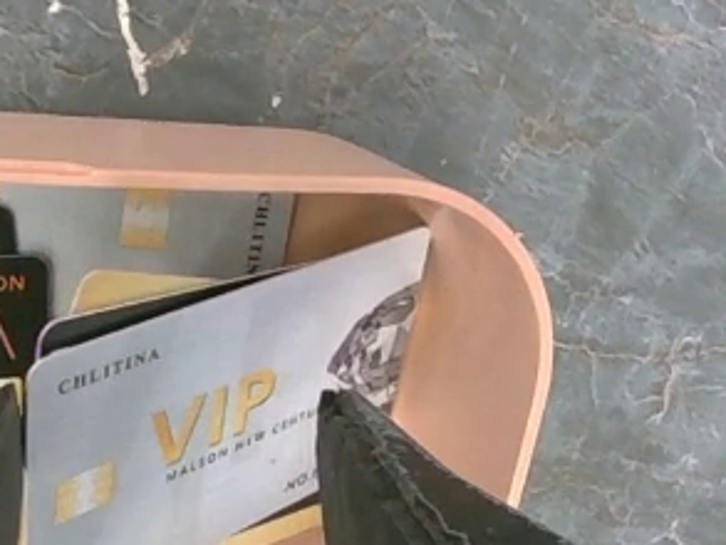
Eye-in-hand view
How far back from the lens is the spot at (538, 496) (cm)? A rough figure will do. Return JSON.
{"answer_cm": 26}
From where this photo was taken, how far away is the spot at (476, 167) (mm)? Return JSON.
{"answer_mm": 219}
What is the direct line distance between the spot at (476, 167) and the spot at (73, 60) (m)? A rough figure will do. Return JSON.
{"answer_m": 0.08}
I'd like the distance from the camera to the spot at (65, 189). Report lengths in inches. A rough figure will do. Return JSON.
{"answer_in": 7}
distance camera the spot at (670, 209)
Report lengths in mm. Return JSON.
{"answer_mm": 246}
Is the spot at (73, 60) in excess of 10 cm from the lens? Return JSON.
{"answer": true}
